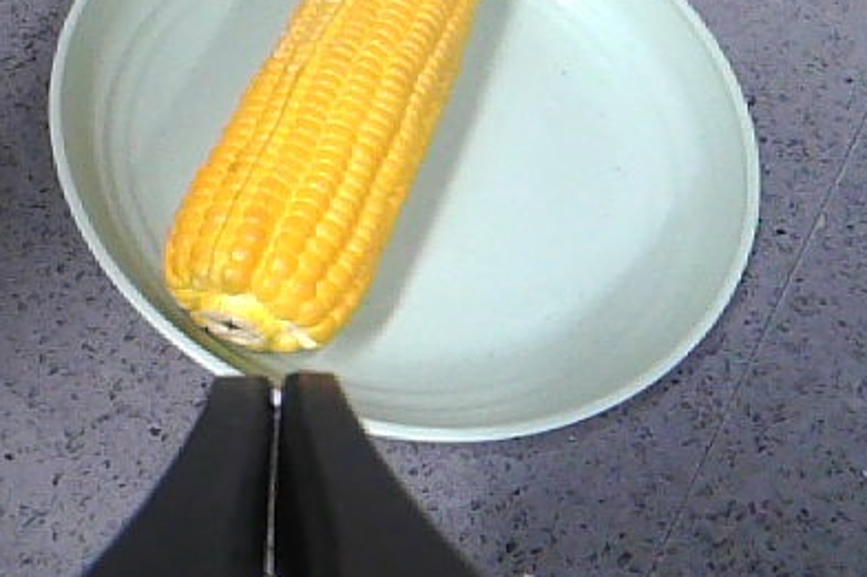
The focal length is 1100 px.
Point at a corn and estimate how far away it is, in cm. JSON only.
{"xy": [288, 215], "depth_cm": 26.0}
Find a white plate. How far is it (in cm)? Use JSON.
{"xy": [573, 237], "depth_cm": 31.0}
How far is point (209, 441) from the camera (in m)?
0.10
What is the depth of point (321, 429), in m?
0.11
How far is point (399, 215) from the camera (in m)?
0.31
